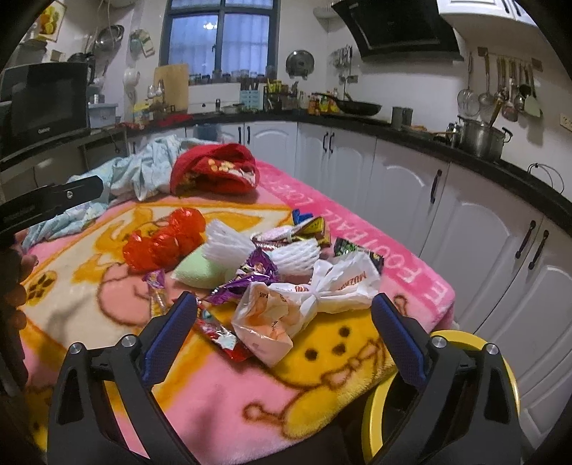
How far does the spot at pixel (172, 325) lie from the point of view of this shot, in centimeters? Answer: Maybe 8.2 centimeters.
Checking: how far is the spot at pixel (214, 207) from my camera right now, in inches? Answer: Maybe 17.5 inches.
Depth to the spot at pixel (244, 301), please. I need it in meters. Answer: About 0.164 meters.
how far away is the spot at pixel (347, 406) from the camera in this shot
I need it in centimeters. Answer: I'd estimate 17.7 centimeters.
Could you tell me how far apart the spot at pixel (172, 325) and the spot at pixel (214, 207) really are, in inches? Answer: Close to 15.3 inches.
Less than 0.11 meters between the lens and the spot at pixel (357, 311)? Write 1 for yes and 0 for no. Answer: 0
